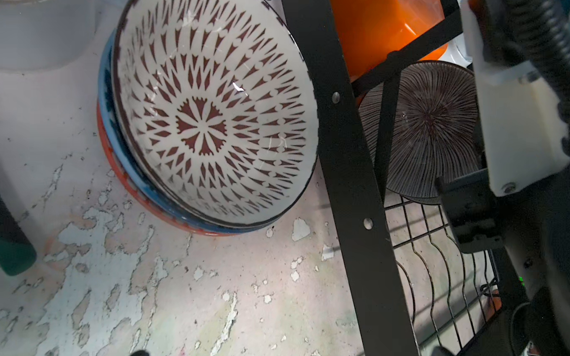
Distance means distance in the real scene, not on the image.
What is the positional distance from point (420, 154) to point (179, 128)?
219 millimetres

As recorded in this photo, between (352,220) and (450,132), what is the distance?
0.129 metres

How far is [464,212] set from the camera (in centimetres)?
16.3

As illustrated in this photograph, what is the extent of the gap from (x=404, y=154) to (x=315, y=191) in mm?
94

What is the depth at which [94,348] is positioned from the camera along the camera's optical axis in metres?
0.152

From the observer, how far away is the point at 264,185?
17.5 centimetres

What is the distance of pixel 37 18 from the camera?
5.69 inches

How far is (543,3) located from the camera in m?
0.070

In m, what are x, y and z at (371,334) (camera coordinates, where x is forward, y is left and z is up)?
(0.211, -0.068, -0.115)

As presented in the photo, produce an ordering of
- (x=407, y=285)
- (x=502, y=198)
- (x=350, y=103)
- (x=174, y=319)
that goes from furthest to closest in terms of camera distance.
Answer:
1. (x=407, y=285)
2. (x=350, y=103)
3. (x=174, y=319)
4. (x=502, y=198)

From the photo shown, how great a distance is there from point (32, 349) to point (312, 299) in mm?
181

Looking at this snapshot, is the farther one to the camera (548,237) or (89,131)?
(89,131)

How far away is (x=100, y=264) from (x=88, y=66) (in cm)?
11.9

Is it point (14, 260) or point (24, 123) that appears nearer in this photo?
point (14, 260)

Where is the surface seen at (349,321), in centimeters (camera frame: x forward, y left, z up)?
(25.3, -6.1, -12.5)

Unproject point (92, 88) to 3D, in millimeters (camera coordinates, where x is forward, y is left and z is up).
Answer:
(187, 124, 53)

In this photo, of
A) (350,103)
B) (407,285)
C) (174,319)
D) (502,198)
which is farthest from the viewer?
(407,285)

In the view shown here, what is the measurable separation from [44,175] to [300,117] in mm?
152

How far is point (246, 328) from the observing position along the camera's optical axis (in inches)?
7.88

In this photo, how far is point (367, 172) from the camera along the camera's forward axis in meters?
0.207

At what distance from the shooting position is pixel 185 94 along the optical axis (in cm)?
16.9

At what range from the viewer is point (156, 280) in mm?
177

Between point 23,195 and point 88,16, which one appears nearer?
point 23,195
